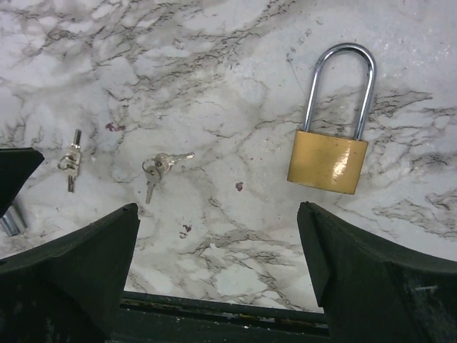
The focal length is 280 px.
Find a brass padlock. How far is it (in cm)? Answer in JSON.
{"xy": [327, 166], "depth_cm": 22.8}
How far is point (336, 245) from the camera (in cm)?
10.0
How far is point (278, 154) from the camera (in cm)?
25.3
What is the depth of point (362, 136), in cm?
22.1
